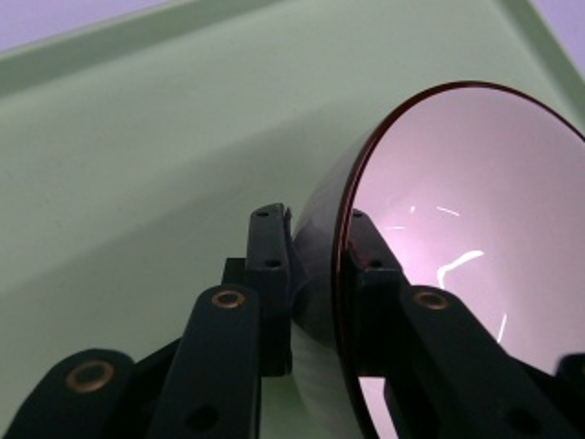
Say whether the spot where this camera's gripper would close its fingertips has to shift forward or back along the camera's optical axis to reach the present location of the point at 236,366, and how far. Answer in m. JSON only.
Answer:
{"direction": "back", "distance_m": 0.058}

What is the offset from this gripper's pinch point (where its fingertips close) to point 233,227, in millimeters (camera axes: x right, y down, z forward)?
(-24, -5, 28)

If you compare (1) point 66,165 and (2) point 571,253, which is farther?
(2) point 571,253

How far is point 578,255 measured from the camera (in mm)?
148

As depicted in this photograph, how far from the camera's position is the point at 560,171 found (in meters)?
0.140

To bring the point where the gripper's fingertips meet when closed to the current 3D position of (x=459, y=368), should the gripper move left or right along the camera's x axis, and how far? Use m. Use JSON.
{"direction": "right", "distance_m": 0.021}

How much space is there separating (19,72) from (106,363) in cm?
10.9

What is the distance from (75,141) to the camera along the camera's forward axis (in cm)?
12.7

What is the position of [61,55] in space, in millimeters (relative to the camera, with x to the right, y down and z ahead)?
(-77, -54, 126)

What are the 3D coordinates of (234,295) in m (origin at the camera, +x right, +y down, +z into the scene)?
(-0.011, 0.014, 0.074)

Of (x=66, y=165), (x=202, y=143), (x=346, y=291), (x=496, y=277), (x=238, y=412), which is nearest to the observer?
(x=238, y=412)

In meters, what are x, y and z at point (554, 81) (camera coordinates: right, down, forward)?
(0.151, -0.080, 0.237)

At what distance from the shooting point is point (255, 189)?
0.150 m

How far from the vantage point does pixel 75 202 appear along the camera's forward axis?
12.2 cm

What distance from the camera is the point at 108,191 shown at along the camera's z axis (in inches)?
5.01

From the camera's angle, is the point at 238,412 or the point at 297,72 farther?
the point at 297,72

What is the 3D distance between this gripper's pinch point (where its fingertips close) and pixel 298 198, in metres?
0.045

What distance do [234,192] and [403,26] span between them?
13.3 cm

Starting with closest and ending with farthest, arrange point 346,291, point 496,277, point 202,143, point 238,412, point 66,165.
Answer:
point 238,412 → point 346,291 → point 66,165 → point 202,143 → point 496,277

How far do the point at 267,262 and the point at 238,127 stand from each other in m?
0.086

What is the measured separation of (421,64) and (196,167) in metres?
0.132

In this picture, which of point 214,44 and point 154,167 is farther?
point 214,44

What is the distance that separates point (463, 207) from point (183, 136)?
111mm

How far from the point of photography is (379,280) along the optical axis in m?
0.076

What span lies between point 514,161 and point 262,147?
0.297ft

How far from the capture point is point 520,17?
0.234 meters

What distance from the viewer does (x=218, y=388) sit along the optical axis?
0.052 meters
